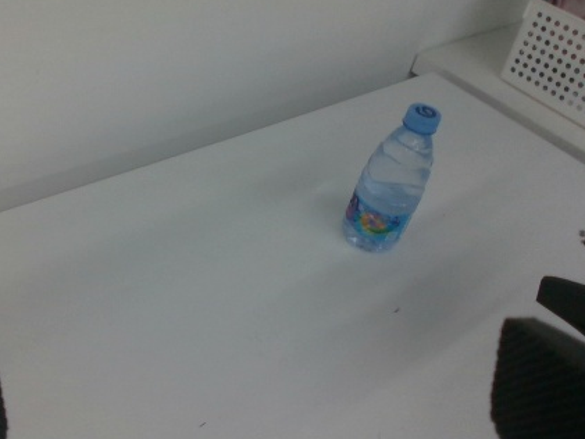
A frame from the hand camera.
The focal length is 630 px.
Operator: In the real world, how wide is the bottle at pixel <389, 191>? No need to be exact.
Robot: 6 centimetres.
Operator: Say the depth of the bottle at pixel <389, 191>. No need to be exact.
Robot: 61 centimetres.
